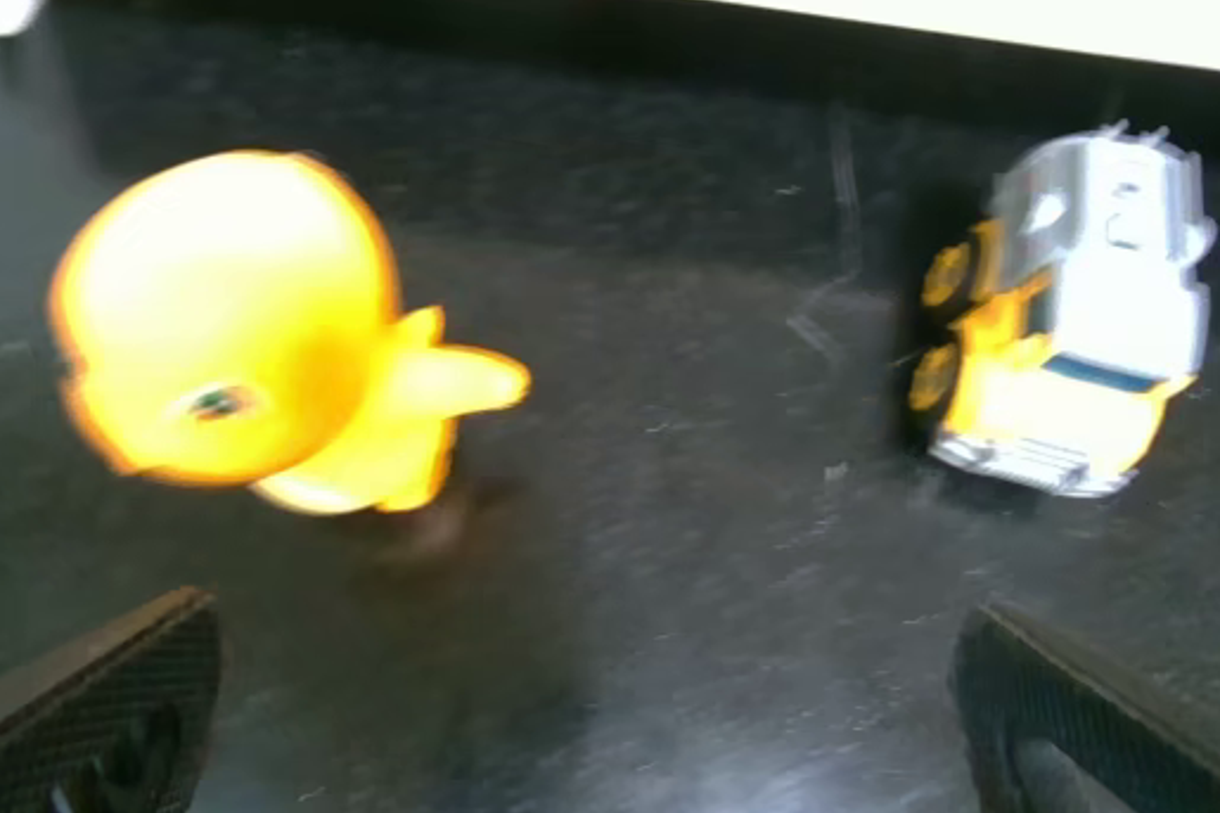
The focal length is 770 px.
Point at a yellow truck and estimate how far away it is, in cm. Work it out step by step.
Pixel: (1067, 299)
Endpoints: (1039, 486), (1088, 134)
Size in pixels = sqrt((1088 - 1039)^2 + (486 - 134)^2) = 355 px
Real size: about 11.1 cm
Distance from the camera = focal length * real size / size in pixels = 770 * 11.1 / 355 = 24.1 cm
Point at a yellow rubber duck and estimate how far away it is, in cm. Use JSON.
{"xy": [214, 295], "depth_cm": 14.1}
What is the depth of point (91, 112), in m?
0.341
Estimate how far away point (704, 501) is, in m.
0.264
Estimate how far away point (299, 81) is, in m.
0.345
